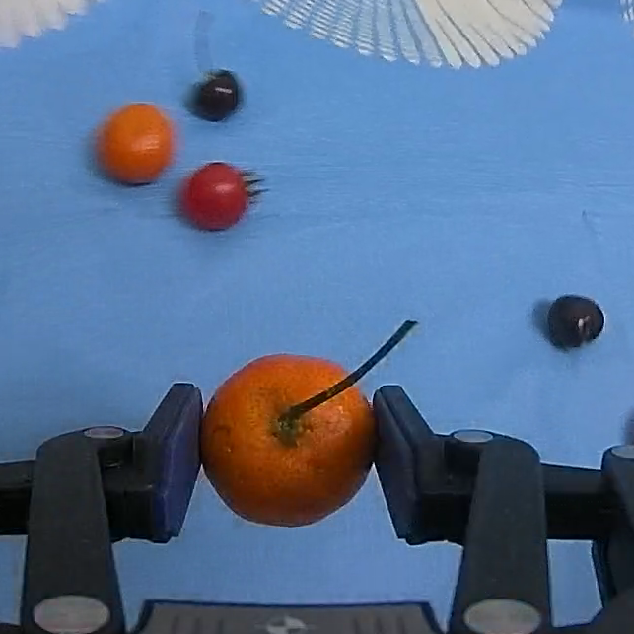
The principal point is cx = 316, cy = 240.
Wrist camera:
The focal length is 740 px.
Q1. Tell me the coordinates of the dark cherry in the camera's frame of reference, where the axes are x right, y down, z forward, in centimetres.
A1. [-4.0, -6.7, 37.4]

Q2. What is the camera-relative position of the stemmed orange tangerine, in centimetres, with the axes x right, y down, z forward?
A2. [-0.1, 3.8, 12.7]

